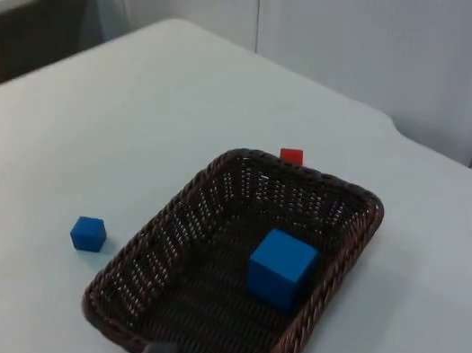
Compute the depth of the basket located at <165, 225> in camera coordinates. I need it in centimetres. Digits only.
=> 55.3
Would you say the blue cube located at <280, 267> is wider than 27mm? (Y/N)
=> Y
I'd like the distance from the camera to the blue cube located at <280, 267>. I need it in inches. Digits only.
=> 20.0
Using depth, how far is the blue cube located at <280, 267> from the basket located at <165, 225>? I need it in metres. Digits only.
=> 0.124
